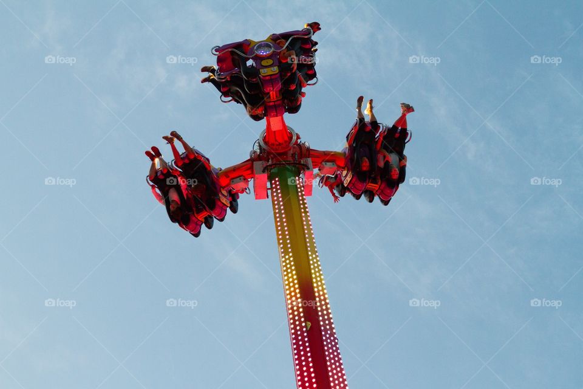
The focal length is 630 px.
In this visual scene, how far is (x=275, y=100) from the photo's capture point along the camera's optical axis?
1386 cm

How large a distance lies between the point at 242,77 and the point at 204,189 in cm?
263

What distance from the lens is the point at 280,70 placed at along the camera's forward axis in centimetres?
1371

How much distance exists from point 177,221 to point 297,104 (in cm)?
376

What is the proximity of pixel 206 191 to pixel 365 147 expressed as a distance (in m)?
3.64

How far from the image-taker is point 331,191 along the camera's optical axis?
15.5 metres

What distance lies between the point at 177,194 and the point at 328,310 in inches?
169

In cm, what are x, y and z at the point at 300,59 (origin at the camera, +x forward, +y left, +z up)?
(1429, -21, 306)

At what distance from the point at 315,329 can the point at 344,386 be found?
3.62 feet

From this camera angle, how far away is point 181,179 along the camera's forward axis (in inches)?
530

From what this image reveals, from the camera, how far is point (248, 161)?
14.2m

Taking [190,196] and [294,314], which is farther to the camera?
[190,196]

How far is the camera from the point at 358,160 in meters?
13.9

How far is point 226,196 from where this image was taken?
1415cm

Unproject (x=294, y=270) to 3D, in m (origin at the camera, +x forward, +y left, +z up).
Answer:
(11.95, -0.06, -1.45)

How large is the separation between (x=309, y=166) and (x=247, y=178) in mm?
1428

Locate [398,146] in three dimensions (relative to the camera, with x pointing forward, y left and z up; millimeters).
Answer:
(14273, -2423, 1084)

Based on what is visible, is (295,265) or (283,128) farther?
(283,128)

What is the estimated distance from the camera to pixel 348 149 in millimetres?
14102

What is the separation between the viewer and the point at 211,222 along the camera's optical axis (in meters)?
14.3
